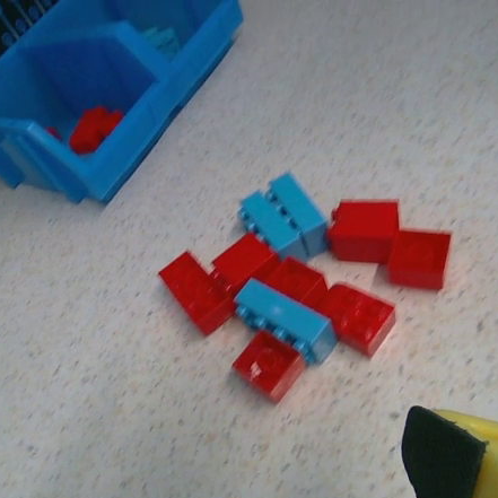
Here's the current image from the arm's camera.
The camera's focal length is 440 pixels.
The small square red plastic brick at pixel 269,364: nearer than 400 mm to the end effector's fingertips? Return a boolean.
True
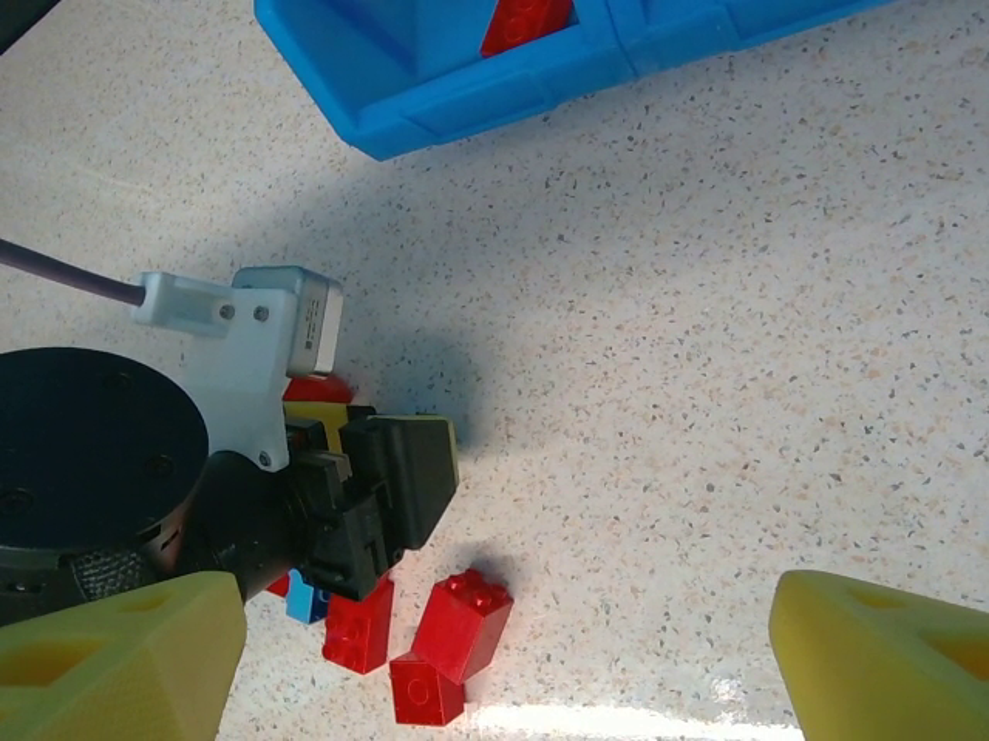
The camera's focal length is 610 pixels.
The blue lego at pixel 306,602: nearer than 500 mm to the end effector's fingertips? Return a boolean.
True
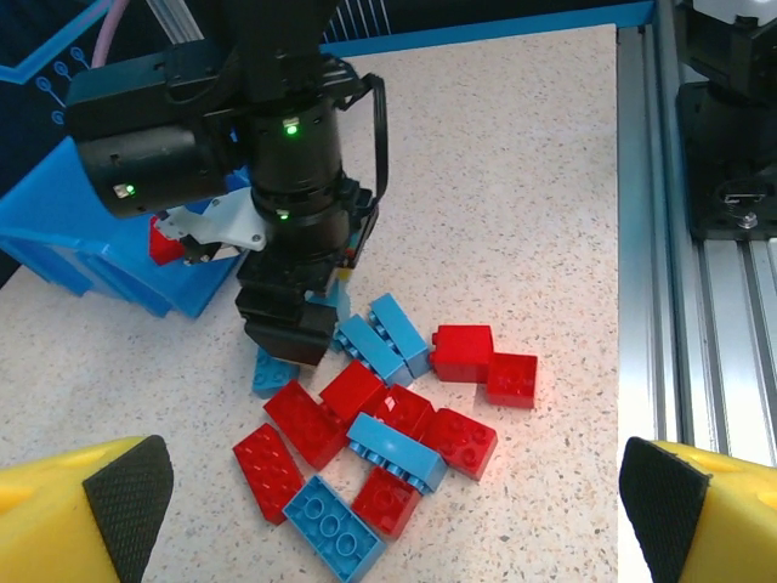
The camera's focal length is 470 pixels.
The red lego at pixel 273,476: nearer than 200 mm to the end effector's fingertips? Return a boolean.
False
